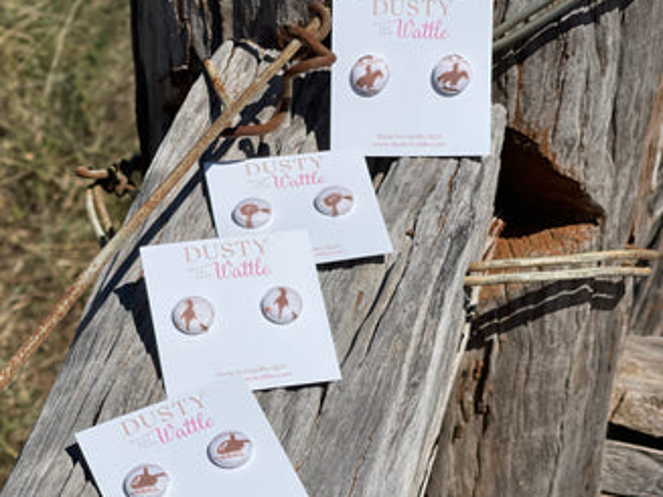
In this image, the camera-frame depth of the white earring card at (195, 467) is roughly 41.2 cm.
